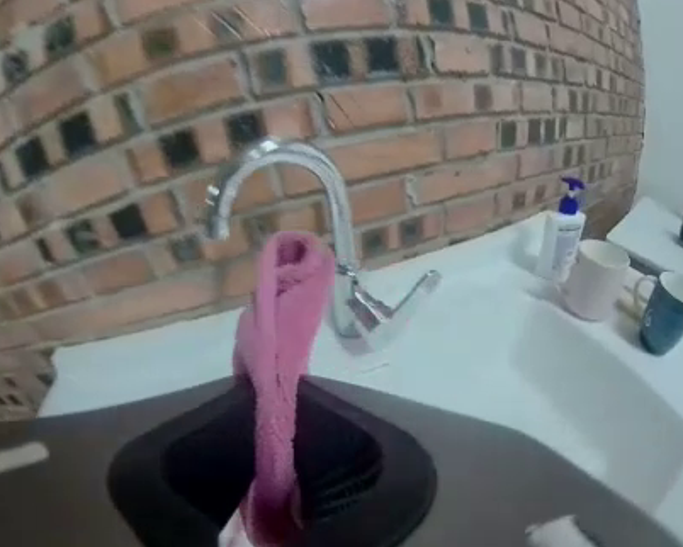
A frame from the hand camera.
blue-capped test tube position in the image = No blue-capped test tube visible.
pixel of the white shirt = White shirt not visible.
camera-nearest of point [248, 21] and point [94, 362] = Point [248, 21].
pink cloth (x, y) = [277, 369]
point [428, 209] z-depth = 38.9 centimetres.
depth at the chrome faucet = 25.6 centimetres.
